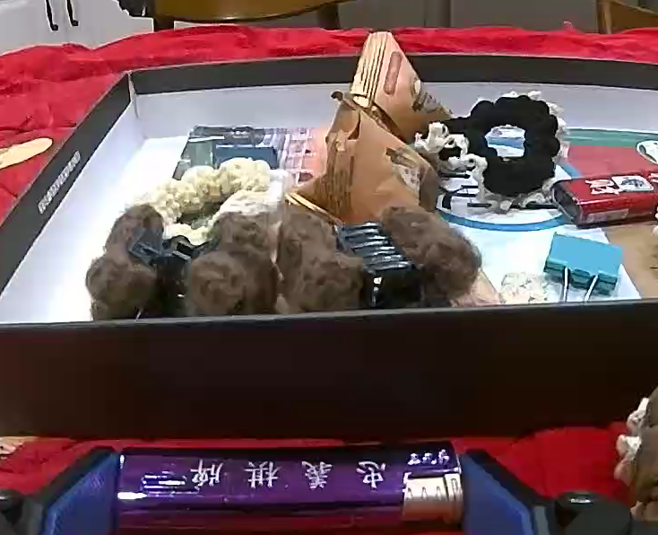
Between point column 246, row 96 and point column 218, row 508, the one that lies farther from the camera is point column 246, row 96.
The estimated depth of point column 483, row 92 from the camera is 339 millimeters.
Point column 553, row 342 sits 156 millimeters from the camera.
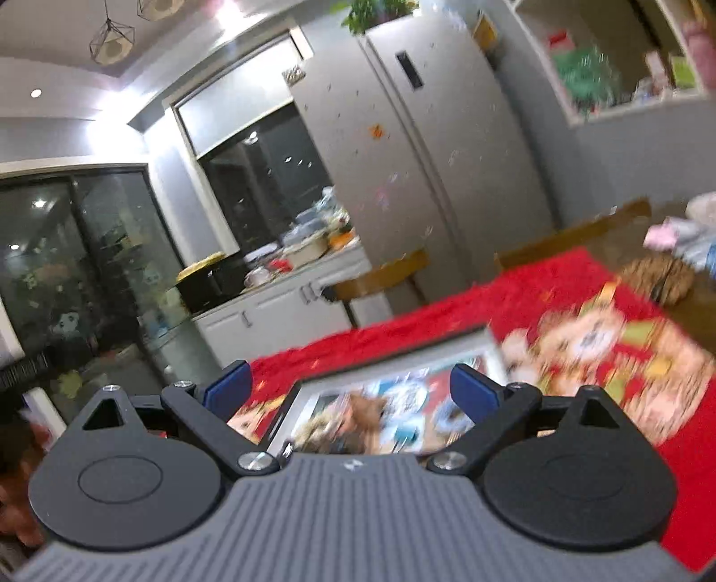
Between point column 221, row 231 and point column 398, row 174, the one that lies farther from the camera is point column 221, row 231.
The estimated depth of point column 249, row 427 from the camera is 527 millimeters.
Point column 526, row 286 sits 545 millimeters from the camera.
